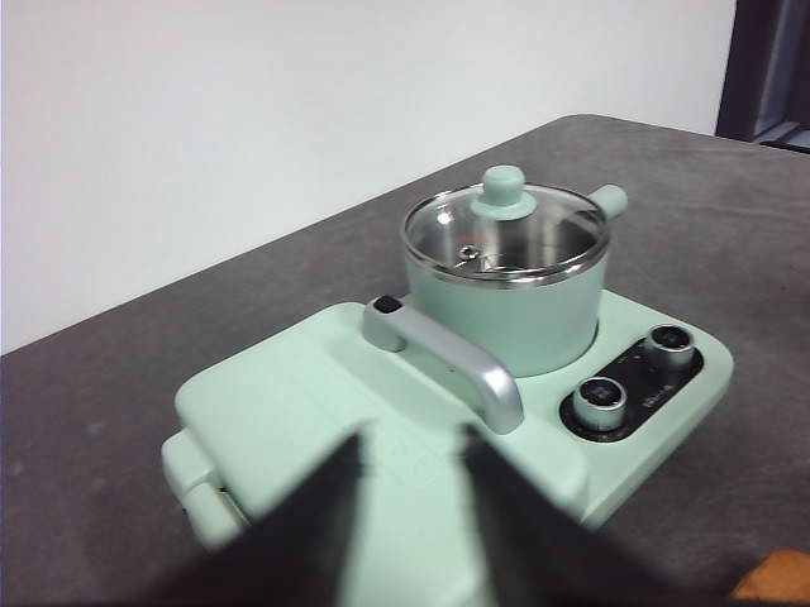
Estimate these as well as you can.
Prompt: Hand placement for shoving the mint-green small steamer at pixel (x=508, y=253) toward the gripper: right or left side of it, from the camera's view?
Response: Right

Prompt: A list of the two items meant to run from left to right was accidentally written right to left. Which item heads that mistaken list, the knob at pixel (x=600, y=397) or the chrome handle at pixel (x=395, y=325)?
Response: The knob

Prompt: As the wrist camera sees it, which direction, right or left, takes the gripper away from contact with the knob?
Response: Left

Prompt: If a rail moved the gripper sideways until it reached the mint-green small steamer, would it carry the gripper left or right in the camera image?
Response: Right

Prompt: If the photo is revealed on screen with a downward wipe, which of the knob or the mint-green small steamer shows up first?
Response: The mint-green small steamer

